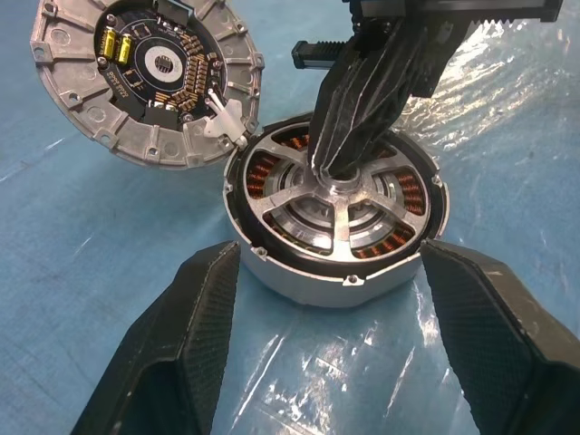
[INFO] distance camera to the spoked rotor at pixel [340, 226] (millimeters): 138
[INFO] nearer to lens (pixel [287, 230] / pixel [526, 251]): pixel [287, 230]
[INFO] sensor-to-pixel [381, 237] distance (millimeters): 140
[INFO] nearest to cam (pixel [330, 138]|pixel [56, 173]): pixel [330, 138]
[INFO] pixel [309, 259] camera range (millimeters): 129
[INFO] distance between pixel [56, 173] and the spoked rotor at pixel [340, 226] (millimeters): 161
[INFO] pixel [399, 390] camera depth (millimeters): 135
